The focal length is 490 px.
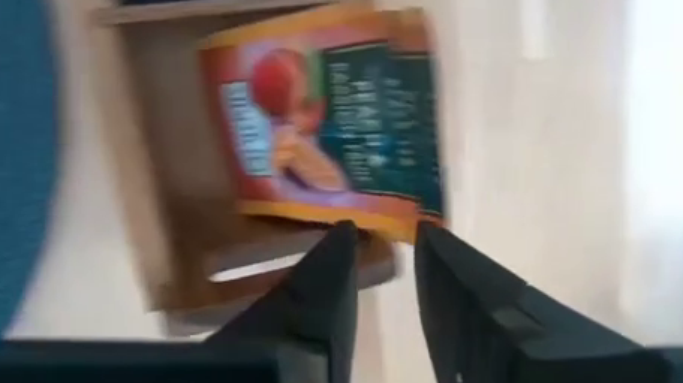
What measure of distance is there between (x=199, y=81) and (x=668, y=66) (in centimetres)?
23.2

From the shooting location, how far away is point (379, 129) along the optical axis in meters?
0.13

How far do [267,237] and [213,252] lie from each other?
0.02m

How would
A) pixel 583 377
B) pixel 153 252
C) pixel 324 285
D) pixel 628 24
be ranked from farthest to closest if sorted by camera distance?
1. pixel 628 24
2. pixel 153 252
3. pixel 324 285
4. pixel 583 377

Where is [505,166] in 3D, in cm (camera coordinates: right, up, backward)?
(7.7, 1.2, -22.7)

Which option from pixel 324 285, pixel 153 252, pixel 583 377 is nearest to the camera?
pixel 583 377

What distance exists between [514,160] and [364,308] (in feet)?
0.32

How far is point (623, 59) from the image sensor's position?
232 mm

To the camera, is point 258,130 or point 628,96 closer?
point 258,130

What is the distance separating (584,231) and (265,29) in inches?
7.94

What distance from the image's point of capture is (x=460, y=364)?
80 millimetres

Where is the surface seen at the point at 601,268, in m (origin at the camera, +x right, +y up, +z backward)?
(0.142, -0.042, -0.266)

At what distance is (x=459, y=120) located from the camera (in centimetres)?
21.2

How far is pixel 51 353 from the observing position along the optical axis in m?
0.04

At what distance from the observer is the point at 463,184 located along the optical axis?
22.2cm

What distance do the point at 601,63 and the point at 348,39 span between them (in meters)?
0.16

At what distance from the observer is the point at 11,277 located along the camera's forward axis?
167 mm

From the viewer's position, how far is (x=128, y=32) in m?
0.12

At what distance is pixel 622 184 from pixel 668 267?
7.1cm

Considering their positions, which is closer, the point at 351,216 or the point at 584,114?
the point at 351,216

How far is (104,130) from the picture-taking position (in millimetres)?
165

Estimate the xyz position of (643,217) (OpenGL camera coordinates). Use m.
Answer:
(0.166, -0.014, -0.266)

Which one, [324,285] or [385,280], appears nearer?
[324,285]
